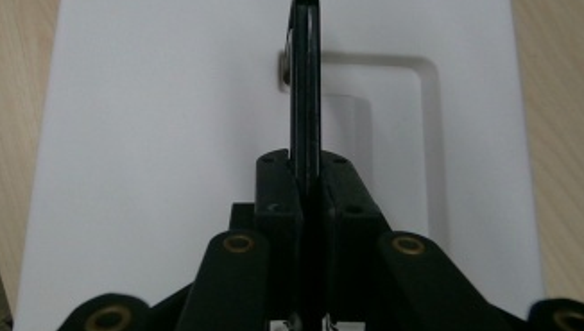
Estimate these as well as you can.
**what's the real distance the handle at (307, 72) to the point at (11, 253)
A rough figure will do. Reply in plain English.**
Looks like 10 inches.

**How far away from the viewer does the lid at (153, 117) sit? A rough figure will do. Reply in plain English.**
Roughly 5 inches.

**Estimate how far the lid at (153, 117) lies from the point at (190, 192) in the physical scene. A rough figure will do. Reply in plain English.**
They're about 1 inch apart.

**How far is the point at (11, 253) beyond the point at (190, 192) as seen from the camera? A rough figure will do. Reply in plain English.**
Just about 4 inches.

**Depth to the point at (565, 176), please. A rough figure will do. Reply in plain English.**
It's about 11 inches away.

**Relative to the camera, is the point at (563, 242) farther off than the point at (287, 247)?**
yep

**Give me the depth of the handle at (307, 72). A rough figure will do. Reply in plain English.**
It's about 3 inches away.

